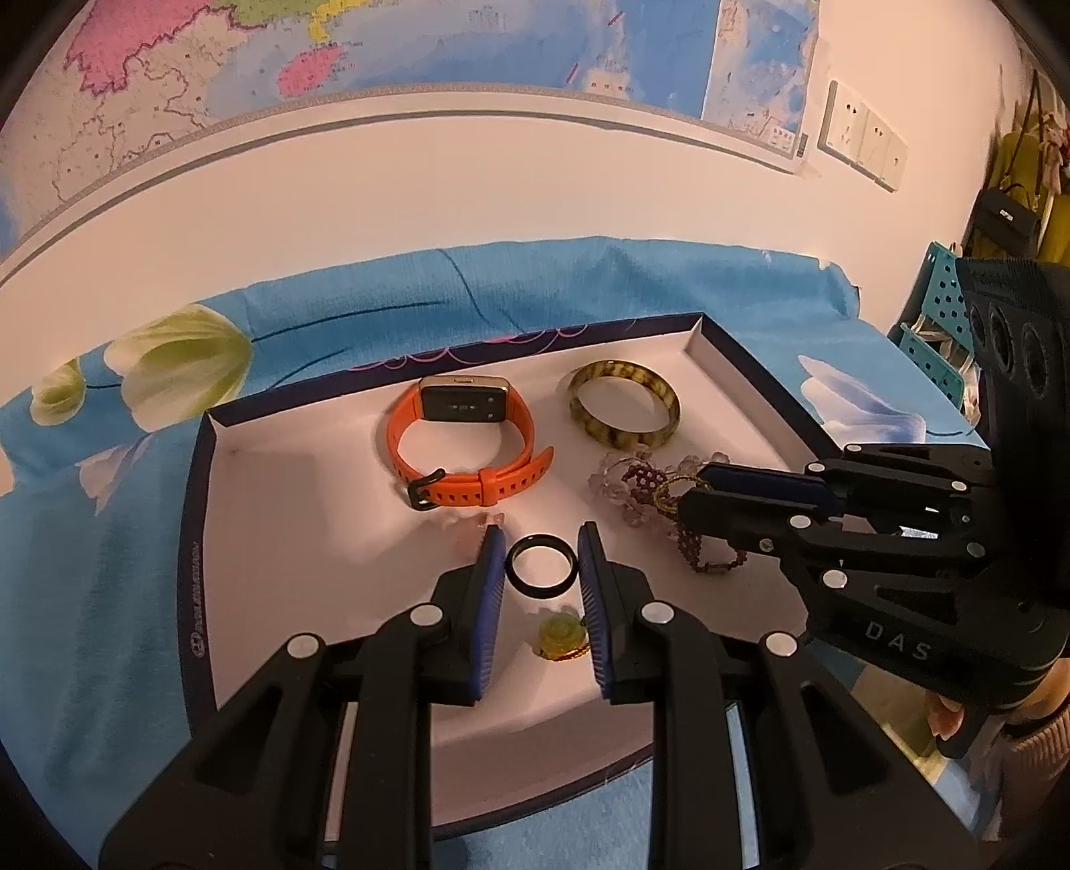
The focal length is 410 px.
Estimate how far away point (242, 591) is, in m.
0.125
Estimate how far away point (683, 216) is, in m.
0.301
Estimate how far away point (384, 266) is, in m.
0.234
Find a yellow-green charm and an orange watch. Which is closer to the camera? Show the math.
Yellow-green charm: pixel (562, 636), depth ≈ 12.8 cm
Orange watch: pixel (443, 397), depth ≈ 18.9 cm
Depths: 12.8 < 18.9
Closer: yellow-green charm
